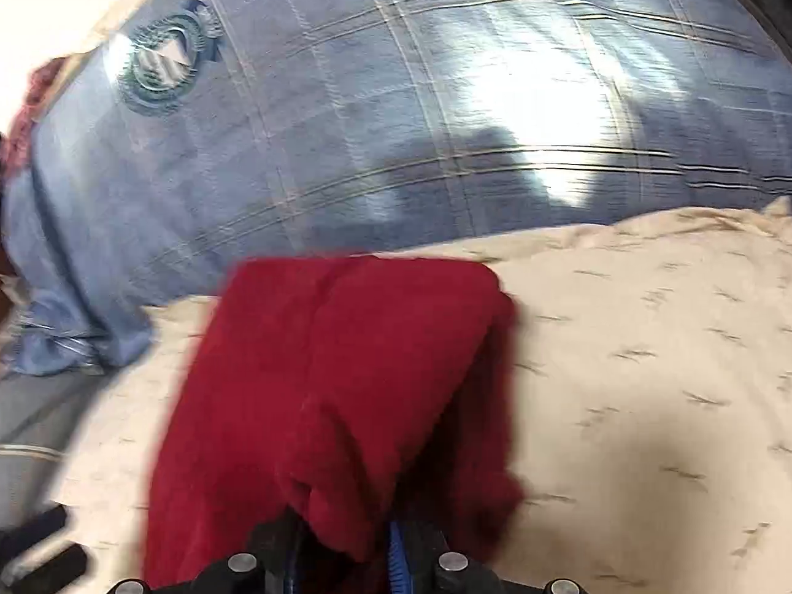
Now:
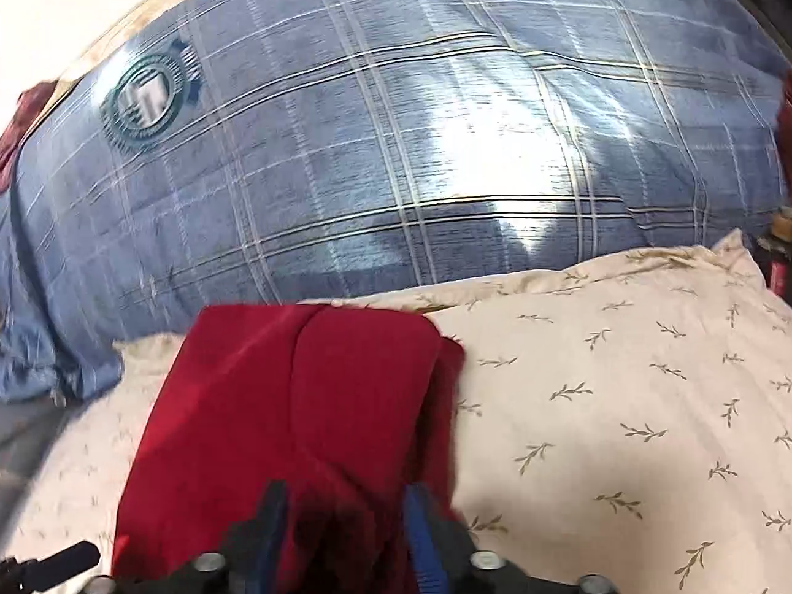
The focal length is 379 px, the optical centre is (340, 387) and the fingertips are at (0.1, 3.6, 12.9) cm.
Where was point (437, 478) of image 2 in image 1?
[498, 442]
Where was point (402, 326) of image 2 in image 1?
[460, 277]
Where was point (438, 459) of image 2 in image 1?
[495, 420]
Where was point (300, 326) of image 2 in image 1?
[342, 279]
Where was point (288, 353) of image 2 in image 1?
[327, 309]
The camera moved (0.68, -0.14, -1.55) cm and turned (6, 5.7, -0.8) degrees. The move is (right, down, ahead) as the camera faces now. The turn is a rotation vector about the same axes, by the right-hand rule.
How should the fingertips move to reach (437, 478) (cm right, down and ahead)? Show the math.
Same point in image 1: (498, 442)
Lens distortion: too large to triangulate
Depth by eye ~ 17.9 cm
Right of the camera ~ 4.8 cm
Down from the camera ~ 4.5 cm
Offset = (right, down, depth) - fingertips = (4.8, 4.5, 17.9) - (0.1, 3.6, 12.9) = (4.7, 0.9, 5.0) cm
Between the fingers? no
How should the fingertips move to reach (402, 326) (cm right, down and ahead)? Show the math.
Same point in image 1: (460, 277)
Lens distortion: too large to triangulate
Depth by eye ~ 21.7 cm
Right of the camera = (x - centre x) * depth / focal length = (402 - 340) * 21.7 / 379 = 3.5 cm
Down from the camera = (y - centre y) * depth / focal length = (326 - 387) * 21.7 / 379 = -3.5 cm
Offset = (right, down, depth) - fingertips = (3.5, -3.5, 21.7) - (0.1, 3.6, 12.9) = (3.4, -7.1, 8.8) cm
Between the fingers? no
